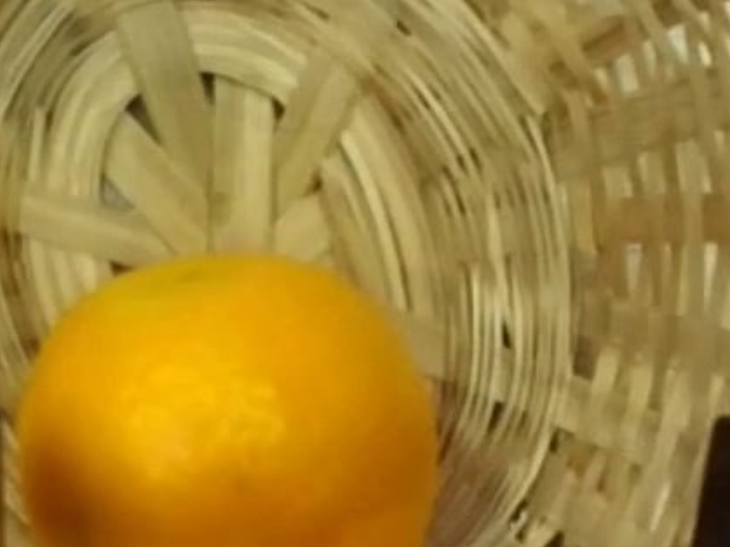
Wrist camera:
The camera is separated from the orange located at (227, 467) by 14.9 centimetres.
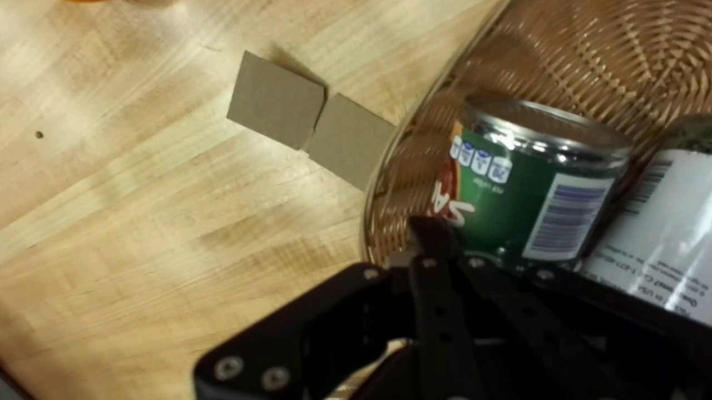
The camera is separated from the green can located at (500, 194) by 14.8 centimetres.
